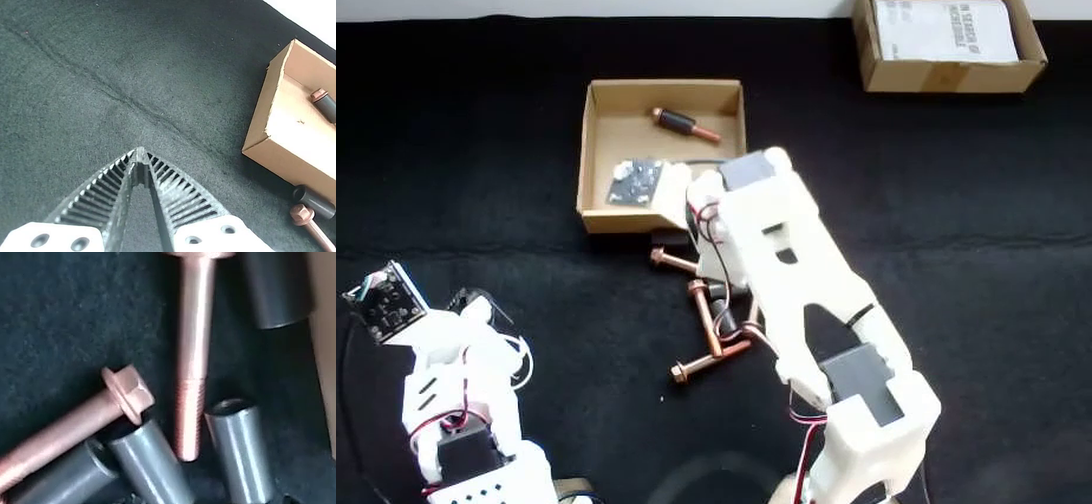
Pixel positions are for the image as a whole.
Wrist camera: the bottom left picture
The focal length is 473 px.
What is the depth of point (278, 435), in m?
0.18
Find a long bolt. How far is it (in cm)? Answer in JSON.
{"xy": [194, 330], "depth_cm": 14.9}
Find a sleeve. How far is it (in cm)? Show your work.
Location: (241, 452)
Edges: (220, 458), (265, 446)
Size in the image = √((265 - 220)² + (458 - 446)²) = 47 px
Real size ≈ 1.7 cm
Depth = focal length × real size / size in the image = 473 × 1.7 / 47 = 17.1 cm
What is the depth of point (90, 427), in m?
0.16
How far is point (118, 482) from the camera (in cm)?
17.7
